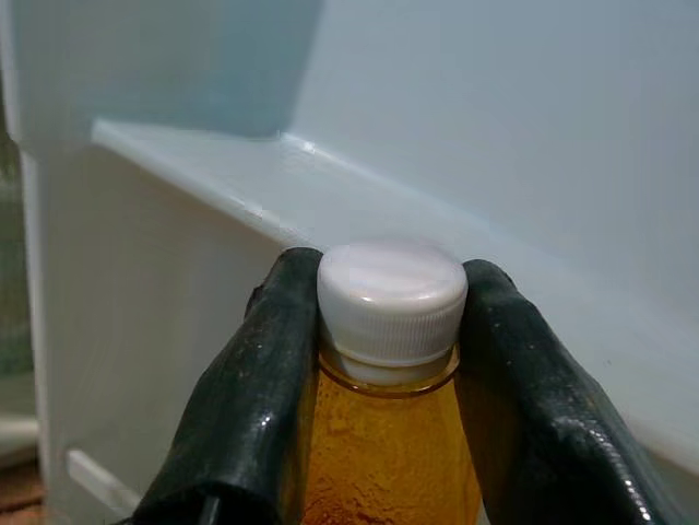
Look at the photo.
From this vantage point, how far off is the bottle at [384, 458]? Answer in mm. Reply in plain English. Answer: About 86 mm from the camera.
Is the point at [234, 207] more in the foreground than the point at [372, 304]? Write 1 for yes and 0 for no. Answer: 0
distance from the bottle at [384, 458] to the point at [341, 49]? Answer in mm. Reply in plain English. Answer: The distance is about 147 mm.
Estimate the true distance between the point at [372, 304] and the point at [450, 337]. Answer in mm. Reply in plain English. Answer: About 17 mm.
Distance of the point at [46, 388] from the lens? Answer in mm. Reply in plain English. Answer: It's roughly 236 mm from the lens.
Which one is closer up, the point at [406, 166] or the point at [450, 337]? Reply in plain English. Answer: It's the point at [450, 337].
